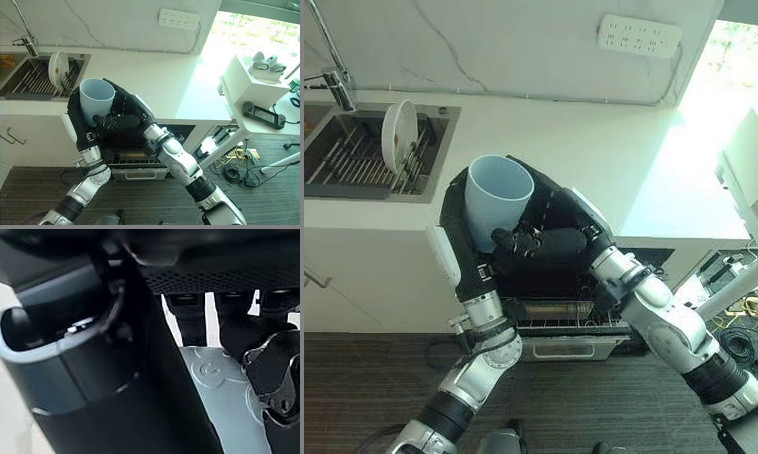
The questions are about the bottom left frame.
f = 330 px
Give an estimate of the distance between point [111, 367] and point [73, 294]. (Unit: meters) 0.015 meters.
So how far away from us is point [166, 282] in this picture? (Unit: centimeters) 8.1 centimeters.
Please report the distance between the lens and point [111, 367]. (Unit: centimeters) 6.5 centimeters.
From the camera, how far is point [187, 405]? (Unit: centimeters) 7.5 centimeters.
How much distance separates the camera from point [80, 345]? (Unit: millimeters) 63 millimeters.
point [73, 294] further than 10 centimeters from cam Nope.
